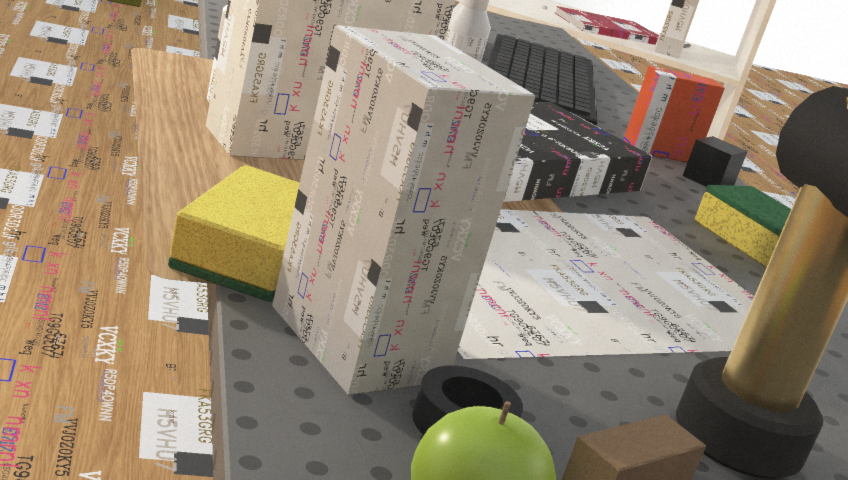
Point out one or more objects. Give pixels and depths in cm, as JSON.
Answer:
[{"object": "keyboard", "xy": [547, 74], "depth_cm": 123.9}]

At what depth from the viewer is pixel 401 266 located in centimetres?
51.9

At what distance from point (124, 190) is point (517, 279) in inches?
68.91

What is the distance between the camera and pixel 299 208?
0.58 m

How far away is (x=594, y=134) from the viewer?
0.98m

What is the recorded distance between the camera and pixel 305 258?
572 mm

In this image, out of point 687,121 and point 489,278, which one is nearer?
point 489,278

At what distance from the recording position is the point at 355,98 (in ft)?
1.73

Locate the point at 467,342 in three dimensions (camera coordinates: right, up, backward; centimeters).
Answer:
(2.5, -6.0, -62.5)

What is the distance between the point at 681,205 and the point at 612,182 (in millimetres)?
75

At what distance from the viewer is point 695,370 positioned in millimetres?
594

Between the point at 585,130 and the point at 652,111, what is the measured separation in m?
0.12

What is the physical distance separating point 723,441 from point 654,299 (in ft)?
0.66

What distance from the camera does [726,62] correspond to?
207.0cm

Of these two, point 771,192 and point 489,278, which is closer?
point 489,278

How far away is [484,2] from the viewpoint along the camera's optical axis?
1.11 meters

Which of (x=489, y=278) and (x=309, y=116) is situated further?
(x=309, y=116)

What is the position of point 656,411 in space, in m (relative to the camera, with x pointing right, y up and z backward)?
(0.133, -0.098, -0.608)
